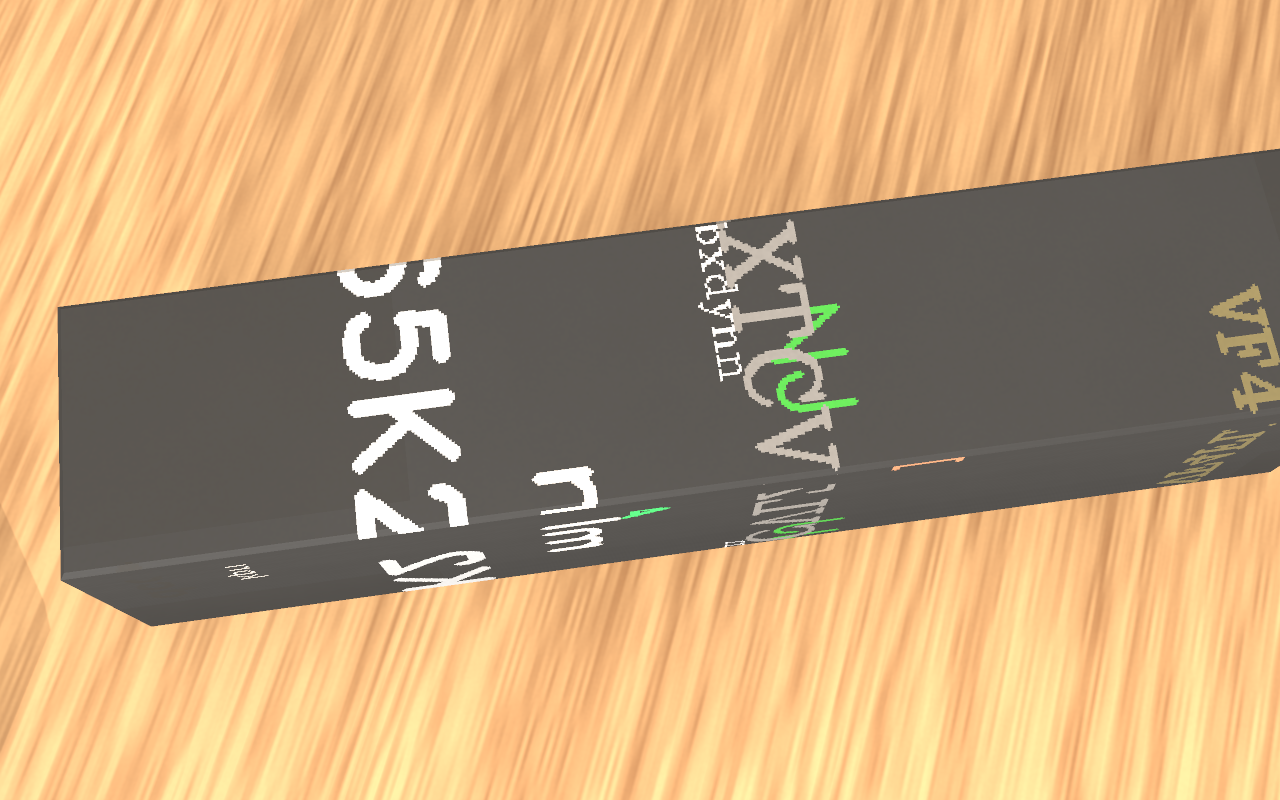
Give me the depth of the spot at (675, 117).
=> 10.7in.
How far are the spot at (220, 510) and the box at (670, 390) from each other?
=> 2.6in.
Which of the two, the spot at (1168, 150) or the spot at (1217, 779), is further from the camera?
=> The spot at (1168, 150).
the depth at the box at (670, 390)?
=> 8.3in.
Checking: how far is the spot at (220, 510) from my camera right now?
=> 8.1in.
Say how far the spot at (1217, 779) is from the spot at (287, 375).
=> 6.3in.
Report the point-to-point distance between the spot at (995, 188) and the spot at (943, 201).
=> 0.3in.
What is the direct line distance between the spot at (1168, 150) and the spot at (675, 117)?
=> 3.6in.
